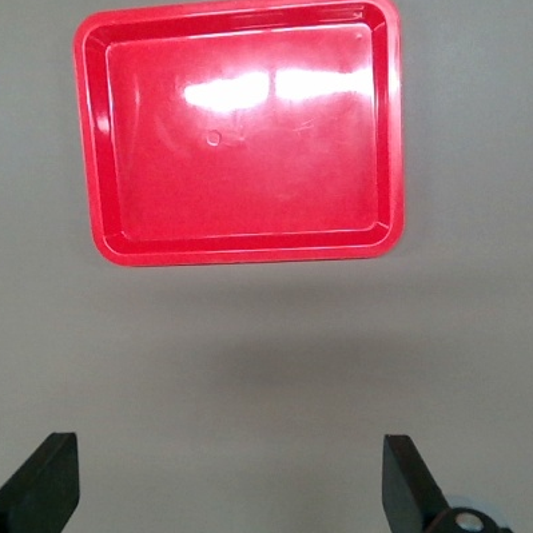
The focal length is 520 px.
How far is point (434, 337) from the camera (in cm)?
57.1
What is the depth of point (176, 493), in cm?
63.2
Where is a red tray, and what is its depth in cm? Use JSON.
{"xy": [241, 124], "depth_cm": 55.4}
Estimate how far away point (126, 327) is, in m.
0.604
